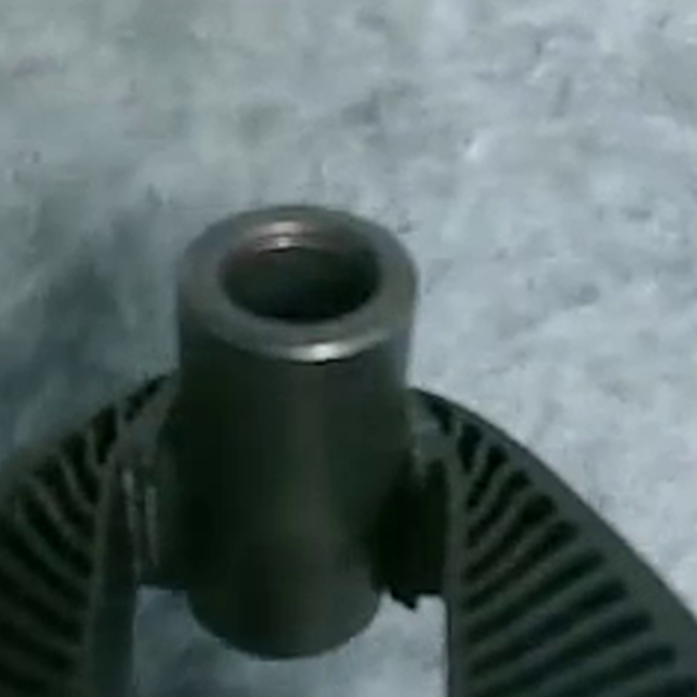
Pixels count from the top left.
Along whichever side is longest, how long is the dark metal sleeve?
Answer:
4.1 centimeters.
1 centimeter: is the dark metal sleeve wider than that?
Answer:
Yes.
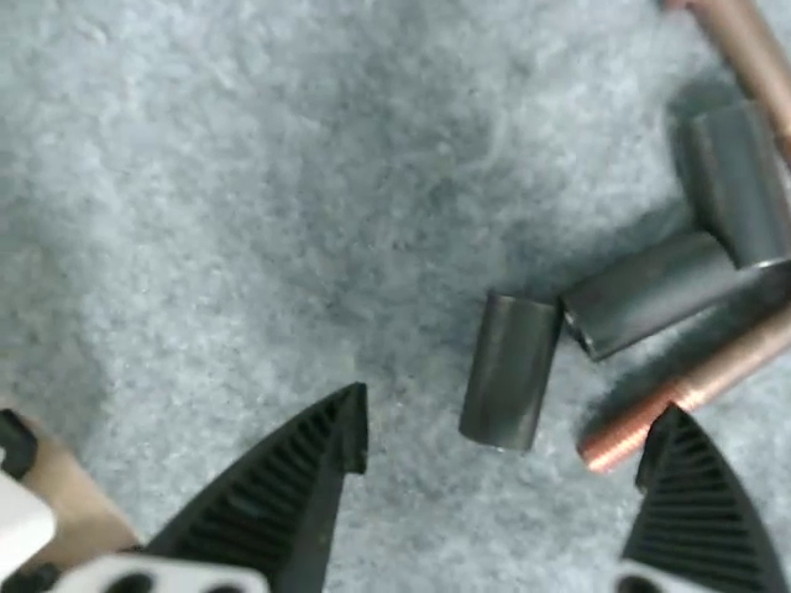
Along whichever side is longest, how long is the dark sleeve?
Answer:
3.3 centimeters.
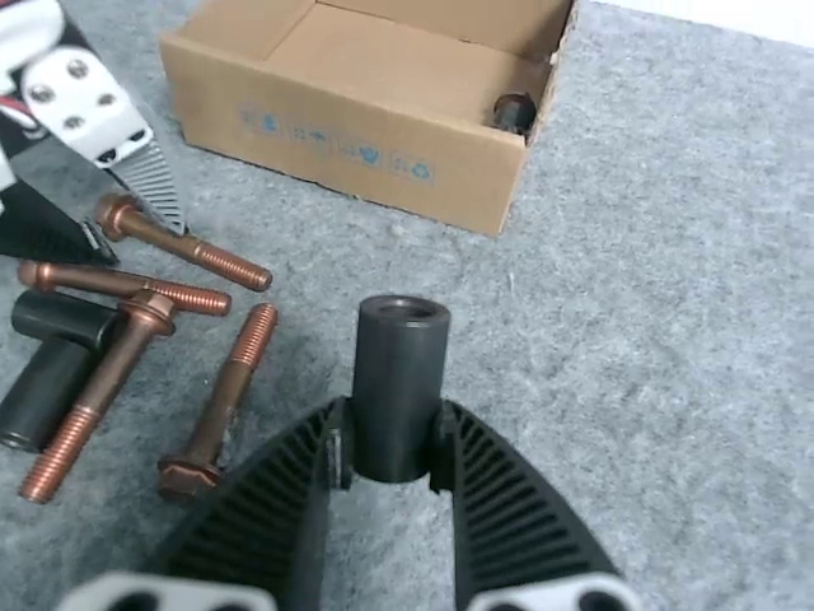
Along whichever side is longest, how long is the upright black sleeve?
Answer:
4.1 centimeters.
